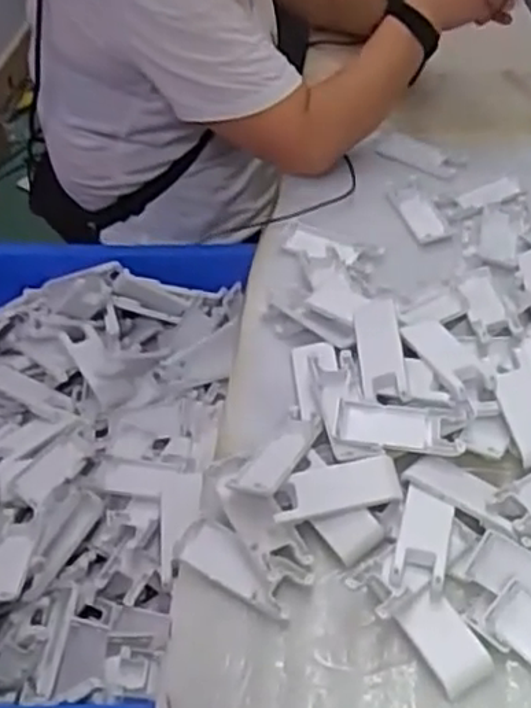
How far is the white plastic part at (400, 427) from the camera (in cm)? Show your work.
Opposite edges: (336, 430), (465, 445)
Physical size ≈ 10.4 cm
Apparent size = √((465 - 336)² + (445 - 430)²) = 130 px
Focal length ≈ 810 px
Depth = focal length × physical size / apparent size = 810 × 10.4 / 130 = 64.8 cm
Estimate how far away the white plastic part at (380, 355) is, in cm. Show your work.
Opposite edges: (372, 299), (386, 394)
Physical size ≈ 8.3 cm
Apparent size = √((386 - 372)² + (394 - 299)²) = 96 px
Depth = focal length × physical size / apparent size = 810 × 8.3 / 96 = 70.0 cm
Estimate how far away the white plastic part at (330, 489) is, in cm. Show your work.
Opposite edges: (274, 516), (401, 490)
Physical size ≈ 9.8 cm
Apparent size = √((401 - 274)² + (516 - 490)²) = 130 px
Depth = focal length × physical size / apparent size = 810 × 9.8 / 130 = 61.1 cm
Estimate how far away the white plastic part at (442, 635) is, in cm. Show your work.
Opposite edges: (404, 595), (477, 685)
Physical size ≈ 8.0 cm
Apparent size = √((477 - 404)² + (685 - 595)²) = 116 px
Depth = focal length × physical size / apparent size = 810 × 8.0 / 116 = 55.9 cm
